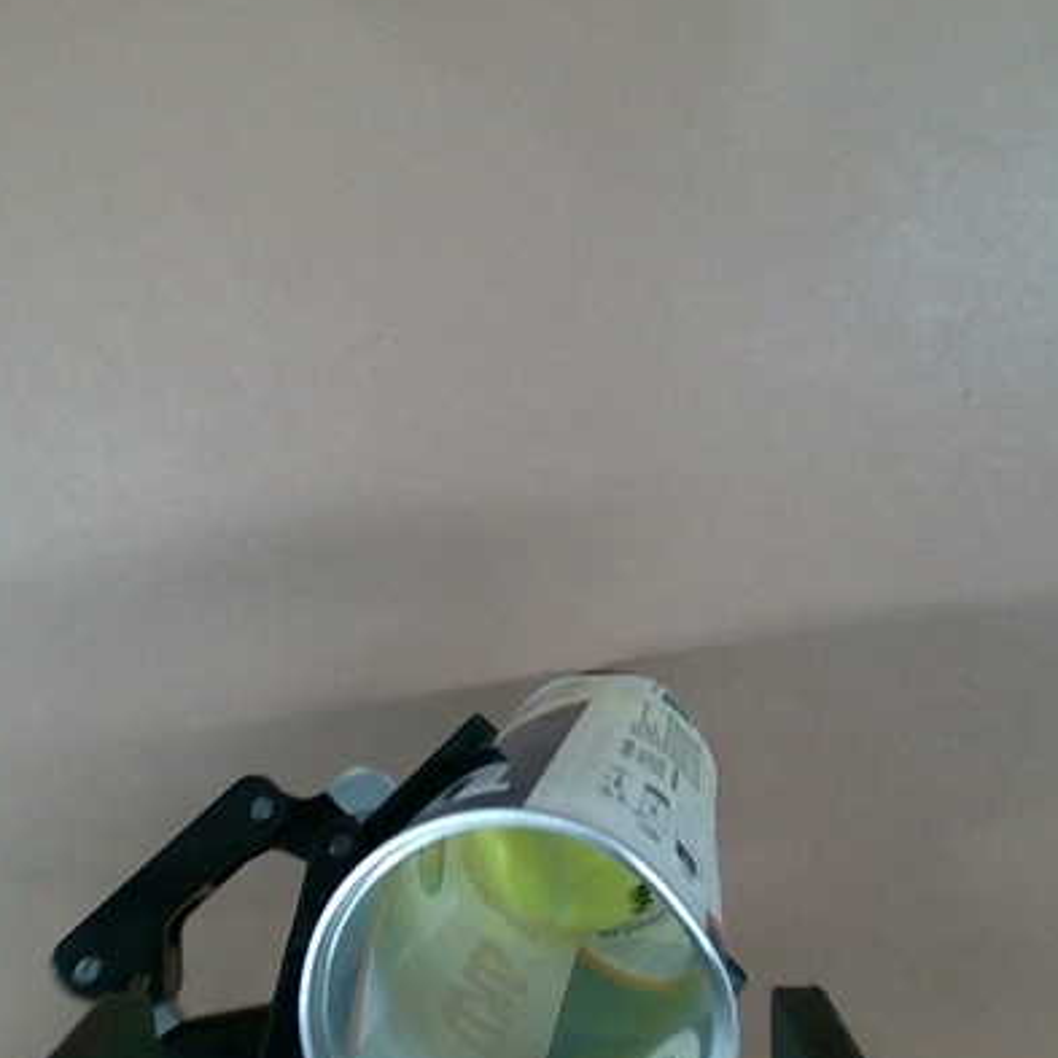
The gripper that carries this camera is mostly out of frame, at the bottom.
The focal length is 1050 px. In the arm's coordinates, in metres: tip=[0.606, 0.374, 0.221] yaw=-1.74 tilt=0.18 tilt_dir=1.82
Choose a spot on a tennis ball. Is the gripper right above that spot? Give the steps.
Tennis ball: at (566, 881)
Going straight down, the gripper lands at: (598, 683)
Gap right in the image ≈ 0.005 m, after correcting for the viewing angle (in raw pixels, the point is left of the landing spot)
Gap up in the image ≈ -0.018 m
Image right, in the arm's axes = (cos(yaw), sin(yaw)) = (cos(-1.74), sin(-1.74)) = (-0.168, -0.986)
Image up, in the arm's axes = (-sin(yaw), cos(yaw)) = (0.986, -0.168)
Move = gap right · image right + gap up · image up = 0.005 · (-0.168, -0.986) + (-0.018) · (0.986, -0.168) = (-0.019, -0.002) m
Target = tip + move = (0.606, 0.374) + (-0.019, -0.002) = (0.587, 0.372) m
Length of the move = √((-0.019)² + (-0.002)²) = 0.019 m
Lined up (within 0.02 m)? 0.019 < 0.02, so yes
